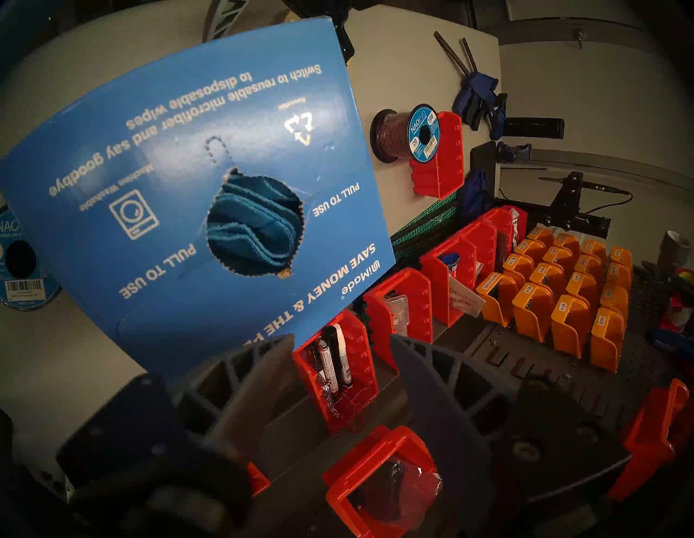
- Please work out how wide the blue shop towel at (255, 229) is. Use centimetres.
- Somewhere near 5 cm.
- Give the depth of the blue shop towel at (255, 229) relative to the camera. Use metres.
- Approximately 0.14 m.
